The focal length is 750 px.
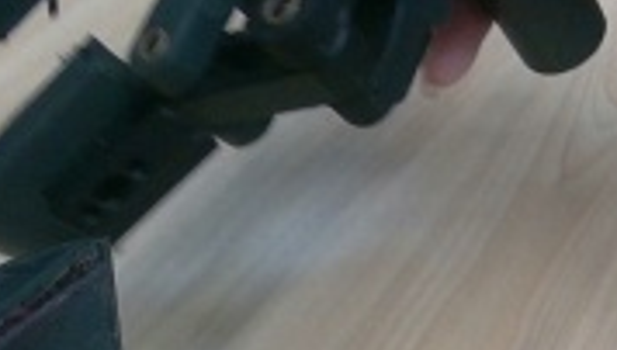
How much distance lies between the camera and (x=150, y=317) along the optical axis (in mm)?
213

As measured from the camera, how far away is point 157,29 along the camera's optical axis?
0.362 ft

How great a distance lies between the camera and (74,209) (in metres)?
0.122

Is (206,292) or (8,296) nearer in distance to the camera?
(8,296)

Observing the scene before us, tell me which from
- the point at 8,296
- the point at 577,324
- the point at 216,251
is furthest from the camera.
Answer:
the point at 216,251

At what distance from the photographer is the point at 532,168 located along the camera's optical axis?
24.8 centimetres

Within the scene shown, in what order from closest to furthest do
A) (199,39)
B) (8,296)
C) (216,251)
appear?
(8,296) < (199,39) < (216,251)

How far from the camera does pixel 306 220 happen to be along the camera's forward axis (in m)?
0.235

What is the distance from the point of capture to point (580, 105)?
0.269 meters

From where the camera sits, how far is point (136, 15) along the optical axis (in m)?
0.307

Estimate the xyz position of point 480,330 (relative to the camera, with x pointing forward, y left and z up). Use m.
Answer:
(0.206, -0.049, -0.044)

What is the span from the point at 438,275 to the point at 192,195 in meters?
0.082

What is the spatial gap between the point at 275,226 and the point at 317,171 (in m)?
0.026

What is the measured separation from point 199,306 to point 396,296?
56 millimetres

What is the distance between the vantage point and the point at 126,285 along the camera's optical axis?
220 millimetres

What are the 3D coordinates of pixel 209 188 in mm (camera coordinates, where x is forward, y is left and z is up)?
(246, 31, -5)

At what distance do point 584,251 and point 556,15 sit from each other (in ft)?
0.267

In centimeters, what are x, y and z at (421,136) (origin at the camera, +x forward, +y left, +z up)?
(25.9, -3.9, 1.3)

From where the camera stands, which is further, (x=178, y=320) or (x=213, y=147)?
(x=178, y=320)

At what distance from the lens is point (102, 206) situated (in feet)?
0.402

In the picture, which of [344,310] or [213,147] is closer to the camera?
[213,147]

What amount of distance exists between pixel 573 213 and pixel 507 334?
0.174ft

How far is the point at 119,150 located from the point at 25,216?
0.017 m
